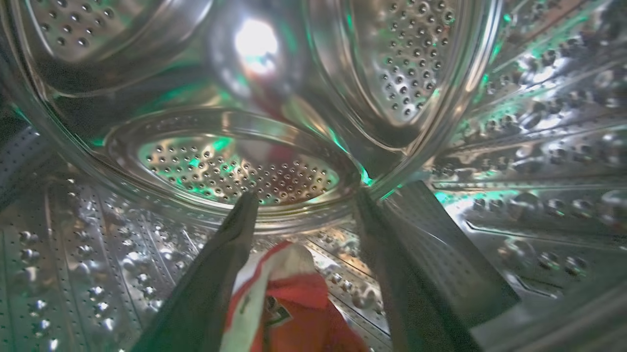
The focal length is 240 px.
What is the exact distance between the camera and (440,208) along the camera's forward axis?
9.34 inches

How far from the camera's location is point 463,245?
20.0cm

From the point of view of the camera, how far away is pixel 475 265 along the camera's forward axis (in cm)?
18.6

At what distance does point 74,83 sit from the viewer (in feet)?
0.686

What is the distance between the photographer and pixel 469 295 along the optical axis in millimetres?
172
